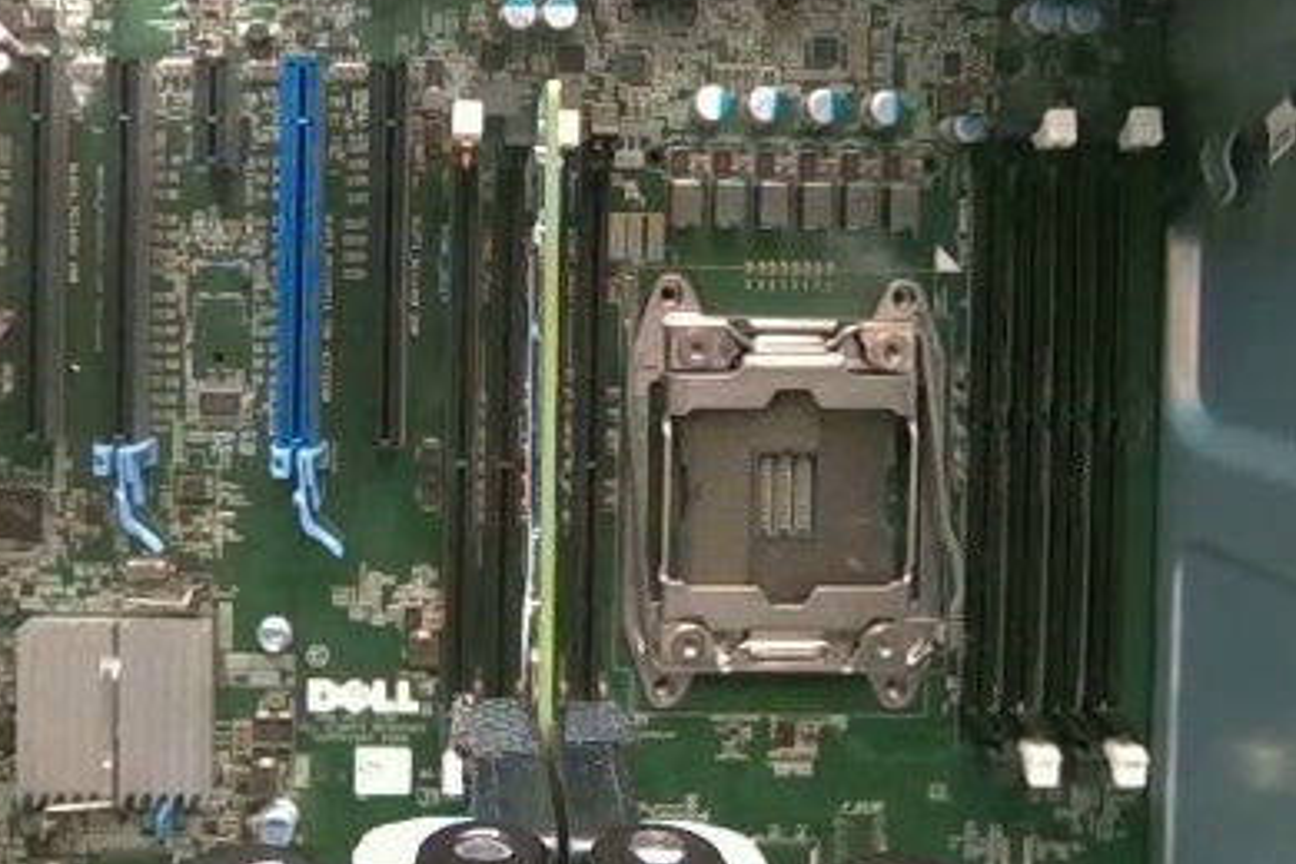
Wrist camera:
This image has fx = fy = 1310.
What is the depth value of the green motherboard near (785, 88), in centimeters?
Somewhere near 31.8 cm.

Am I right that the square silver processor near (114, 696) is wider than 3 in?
nope

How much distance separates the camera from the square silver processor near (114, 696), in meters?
Its depth is about 0.309 m.

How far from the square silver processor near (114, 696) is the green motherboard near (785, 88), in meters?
Estimated: 0.217 m.

